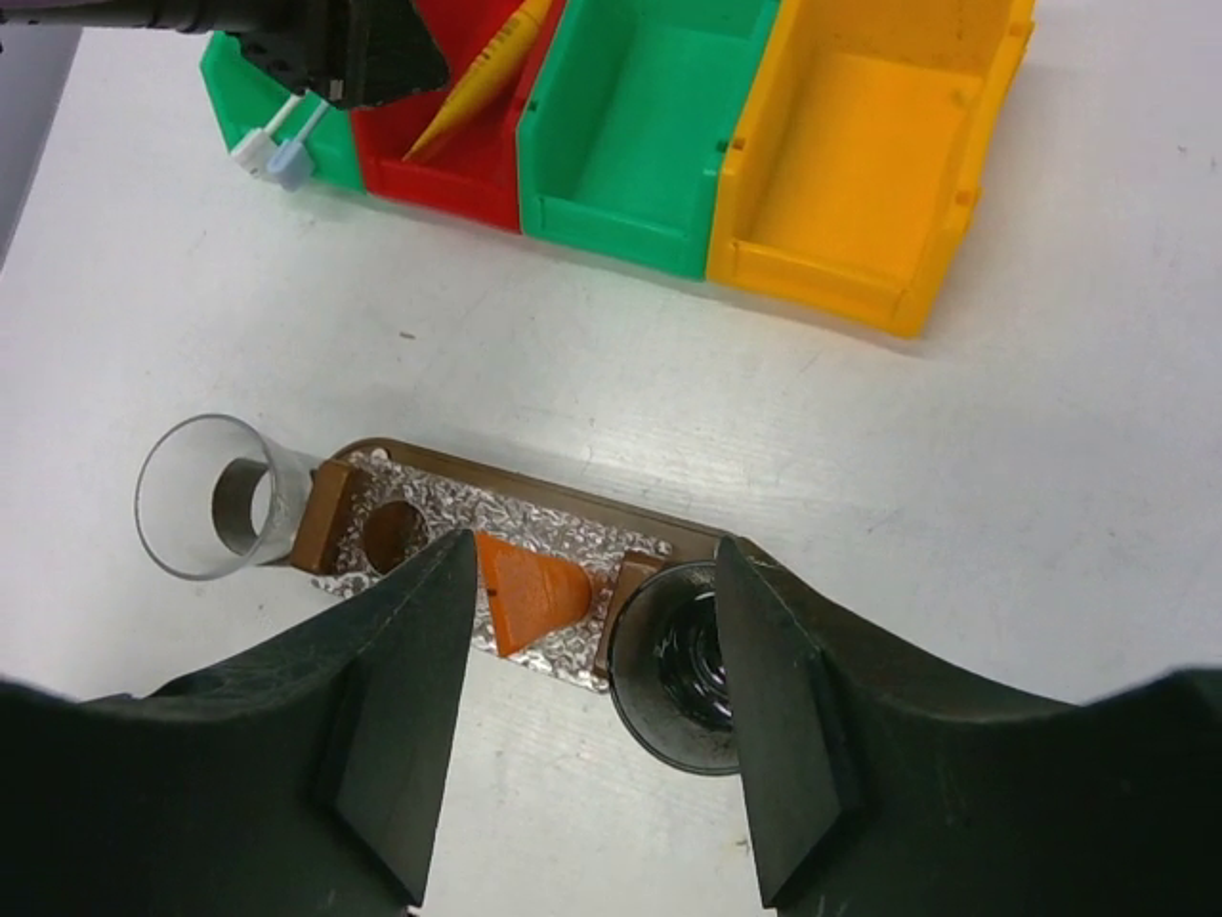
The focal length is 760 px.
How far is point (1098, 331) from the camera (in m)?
0.401
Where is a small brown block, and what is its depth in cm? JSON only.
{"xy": [337, 482], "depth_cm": 38.8}
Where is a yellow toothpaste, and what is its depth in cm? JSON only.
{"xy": [503, 56], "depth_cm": 48.7}
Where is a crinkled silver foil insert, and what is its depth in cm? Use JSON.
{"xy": [451, 505], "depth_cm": 38.1}
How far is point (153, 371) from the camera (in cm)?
56.4
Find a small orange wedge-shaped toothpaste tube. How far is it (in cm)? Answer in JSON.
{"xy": [541, 593], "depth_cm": 30.1}
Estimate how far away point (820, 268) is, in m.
0.395
